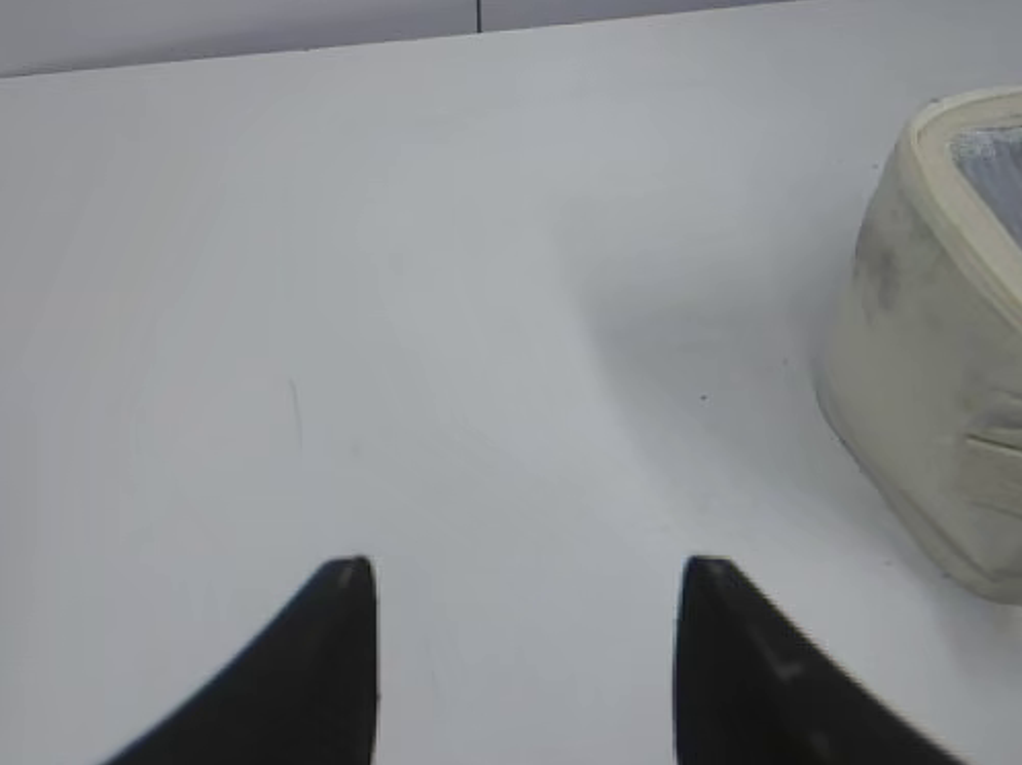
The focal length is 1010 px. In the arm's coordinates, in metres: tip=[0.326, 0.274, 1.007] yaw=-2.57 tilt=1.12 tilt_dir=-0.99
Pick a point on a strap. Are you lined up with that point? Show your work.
Strap: at (1004, 478)
Where the gripper would land if it went straight down: below the picture
Offset right in the picture: about 0.173 m
Offset up in the picture: about 0.161 m
Picture right, in the arm's axes = (cos(yaw), sin(yaw)) = (cos(-2.57), sin(-2.57)) = (-0.841, -0.541)
Picture up, in the arm's axes = (-sin(yaw), cos(yaw)) = (0.541, -0.841)
Move = offset right * picture right + offset up * picture up = 0.173 * (-0.841, -0.541) + 0.161 * (0.541, -0.841) = (-0.058, -0.229) m
Target = tip + move = (0.326, 0.274) + (-0.058, -0.229) = (0.268, 0.045) m
Distance to move = sqrt((-0.058)^2 + (-0.229)^2) = 0.236 m
Lined up (within 0.02 m)? 0.236 >= 0.02, so no
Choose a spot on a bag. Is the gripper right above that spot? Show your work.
Bag: at (990, 369)
Where the gripper would land if it went straight down: below the picture
Offset right in the picture: about 0.160 m
Offset up in the picture: about 0.178 m
Picture right, in the arm's axes = (cos(yaw), sin(yaw)) = (cos(-2.57), sin(-2.57)) = (-0.841, -0.541)
Picture up, in the arm's axes = (-sin(yaw), cos(yaw)) = (0.541, -0.841)
Move = offset right * picture right + offset up * picture up = 0.160 * (-0.841, -0.541) + 0.178 * (0.541, -0.841) = (-0.038, -0.236) m
Target = tip + move = (0.326, 0.274) + (-0.038, -0.236) = (0.288, 0.038) m
Distance to move = sqrt((-0.038)^2 + (-0.236)^2) = 0.239 m
Lined up (within 0.02 m)? 0.239 >= 0.02, so no
